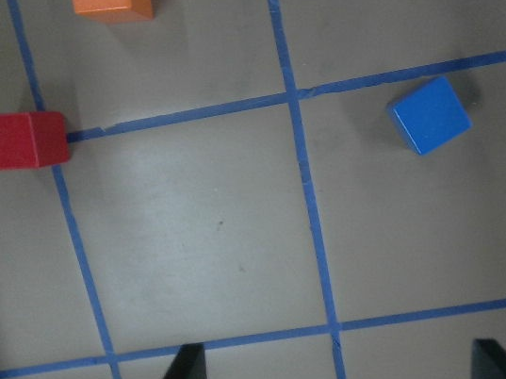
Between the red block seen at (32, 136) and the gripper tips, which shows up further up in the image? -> The red block seen at (32, 136).
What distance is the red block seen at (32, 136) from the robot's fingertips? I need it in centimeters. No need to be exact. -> 35cm.
